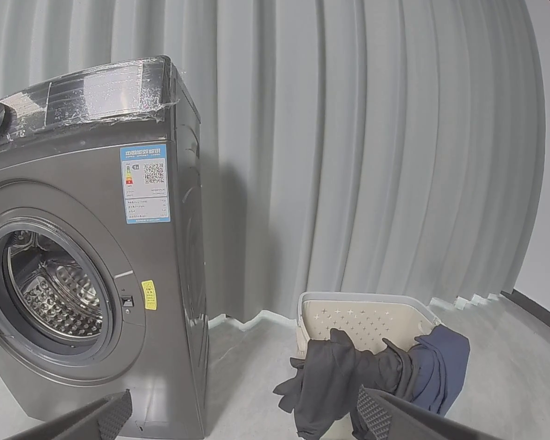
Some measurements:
As the crow flies, the spot at pixel 301,191 to the blue-and-white label near 144,185 is 712 mm.
In camera coordinates, the blue-and-white label near 144,185 has a depth of 314 mm.
A straight line from the small yellow sticker near 150,293 to the steel drum near 54,288 would be 568 mm long.
Along the optical axis, the spot at pixel 243,318 lies beyond the steel drum near 54,288 by 455 mm.
Comparing how far the spot at pixel 387,141 and the small yellow sticker near 150,293 are from the camera, the nearer is the small yellow sticker near 150,293.
Between the spot at pixel 301,191 and the spot at pixel 448,246, the one lying at greater depth is the spot at pixel 448,246.
Checking the spot at pixel 428,256 against the spot at pixel 205,124, the farther from the camera turns out to be the spot at pixel 428,256.
